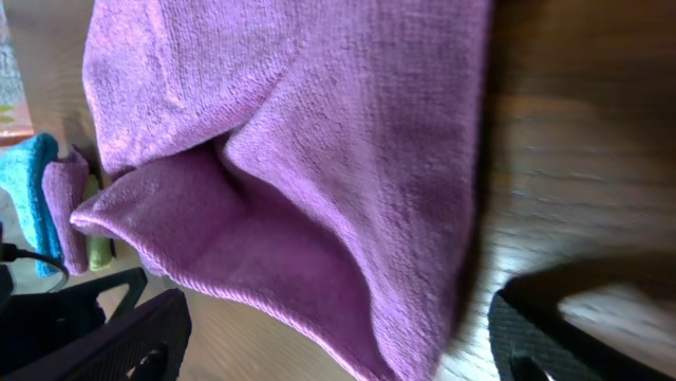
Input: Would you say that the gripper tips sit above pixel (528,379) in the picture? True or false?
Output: true
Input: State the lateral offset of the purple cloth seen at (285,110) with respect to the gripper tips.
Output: left by 1.4cm
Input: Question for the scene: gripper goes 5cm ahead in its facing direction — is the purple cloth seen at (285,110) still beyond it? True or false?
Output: false
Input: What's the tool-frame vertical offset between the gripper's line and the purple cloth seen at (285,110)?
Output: up by 5.1cm
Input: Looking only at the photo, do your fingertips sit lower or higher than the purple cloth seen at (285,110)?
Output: lower
